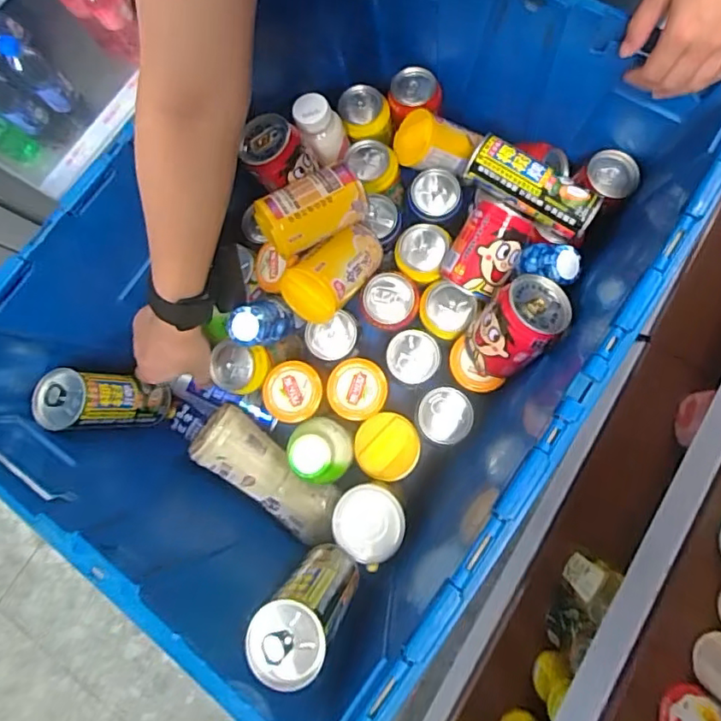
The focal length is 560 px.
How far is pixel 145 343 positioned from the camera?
547 millimetres

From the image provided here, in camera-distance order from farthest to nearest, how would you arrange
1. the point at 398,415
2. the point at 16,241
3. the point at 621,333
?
1. the point at 16,241
2. the point at 398,415
3. the point at 621,333

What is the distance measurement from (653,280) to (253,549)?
17.61 inches

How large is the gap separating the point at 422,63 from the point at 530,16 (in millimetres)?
171

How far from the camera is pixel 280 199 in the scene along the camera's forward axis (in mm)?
522

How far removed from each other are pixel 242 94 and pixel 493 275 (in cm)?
29.9

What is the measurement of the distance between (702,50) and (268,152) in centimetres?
38.0

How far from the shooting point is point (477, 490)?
0.496 metres

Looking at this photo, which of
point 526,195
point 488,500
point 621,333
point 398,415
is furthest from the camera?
point 398,415

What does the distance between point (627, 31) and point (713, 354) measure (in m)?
0.663

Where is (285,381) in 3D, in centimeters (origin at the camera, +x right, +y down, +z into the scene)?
(-7.3, 1.3, 57.3)

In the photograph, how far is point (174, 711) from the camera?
1125 millimetres

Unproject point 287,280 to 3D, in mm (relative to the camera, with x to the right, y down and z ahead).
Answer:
(-71, -85, 553)

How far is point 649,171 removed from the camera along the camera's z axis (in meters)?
0.524

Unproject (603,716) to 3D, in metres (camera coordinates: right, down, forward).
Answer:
(0.251, 0.352, 0.640)

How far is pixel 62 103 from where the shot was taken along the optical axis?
98.4 cm

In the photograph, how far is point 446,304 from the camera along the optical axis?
0.583 m

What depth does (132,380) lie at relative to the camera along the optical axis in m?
0.594

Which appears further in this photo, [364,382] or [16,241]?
[16,241]

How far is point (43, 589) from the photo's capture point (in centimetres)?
117.2

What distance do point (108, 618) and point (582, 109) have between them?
3.849 ft

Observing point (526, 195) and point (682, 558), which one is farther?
point (682, 558)

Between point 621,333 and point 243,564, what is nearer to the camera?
point 621,333
